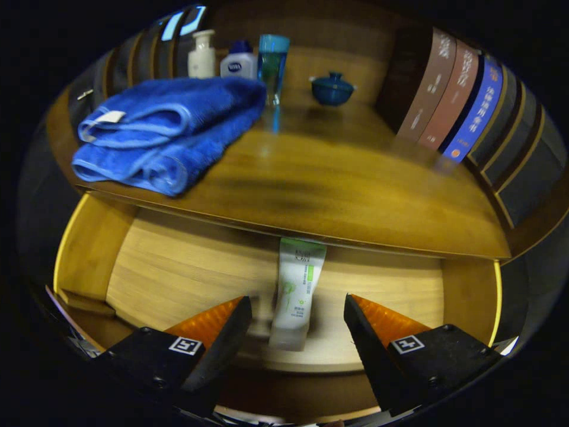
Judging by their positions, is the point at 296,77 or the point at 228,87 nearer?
the point at 228,87

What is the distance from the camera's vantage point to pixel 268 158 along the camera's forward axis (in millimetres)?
159

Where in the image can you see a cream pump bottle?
(202, 56)

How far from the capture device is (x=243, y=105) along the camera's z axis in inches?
6.45

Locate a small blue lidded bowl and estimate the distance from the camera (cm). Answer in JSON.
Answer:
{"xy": [332, 89], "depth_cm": 21.9}

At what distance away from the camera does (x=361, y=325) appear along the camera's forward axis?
8.9 cm

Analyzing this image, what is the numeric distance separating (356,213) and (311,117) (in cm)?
17.2

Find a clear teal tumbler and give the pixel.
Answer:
(273, 62)

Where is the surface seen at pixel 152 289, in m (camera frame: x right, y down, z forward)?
(-0.173, 0.107, 0.188)

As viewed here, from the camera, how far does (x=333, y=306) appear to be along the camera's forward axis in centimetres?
18.7

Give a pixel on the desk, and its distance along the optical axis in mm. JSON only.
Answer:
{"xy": [331, 196], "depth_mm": 136}

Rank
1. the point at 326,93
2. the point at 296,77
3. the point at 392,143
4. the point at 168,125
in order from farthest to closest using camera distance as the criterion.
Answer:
the point at 296,77 → the point at 326,93 → the point at 392,143 → the point at 168,125

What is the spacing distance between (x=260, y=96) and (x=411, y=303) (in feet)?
1.133

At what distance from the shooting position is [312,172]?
151mm

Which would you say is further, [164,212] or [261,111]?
[261,111]

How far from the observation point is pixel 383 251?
0.378 ft

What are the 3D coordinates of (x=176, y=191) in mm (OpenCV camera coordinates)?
(-77, -18, 123)

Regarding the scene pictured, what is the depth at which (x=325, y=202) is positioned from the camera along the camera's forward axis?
0.133m

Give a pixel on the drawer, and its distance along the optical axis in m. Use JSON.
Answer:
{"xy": [182, 279], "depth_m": 0.198}

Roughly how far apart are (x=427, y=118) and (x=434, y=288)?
0.875 feet

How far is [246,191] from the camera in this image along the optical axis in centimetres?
13.5

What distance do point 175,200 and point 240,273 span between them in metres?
0.122

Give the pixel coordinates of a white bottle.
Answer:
[239,62]
